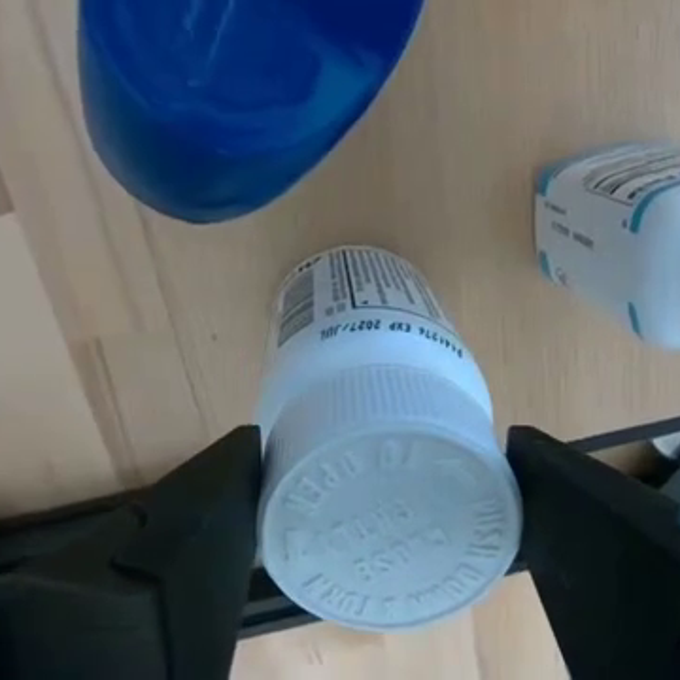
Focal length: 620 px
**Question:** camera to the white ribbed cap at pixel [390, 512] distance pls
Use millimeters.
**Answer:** 98 millimeters

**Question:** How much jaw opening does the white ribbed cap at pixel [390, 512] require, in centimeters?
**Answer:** 4.0 centimeters

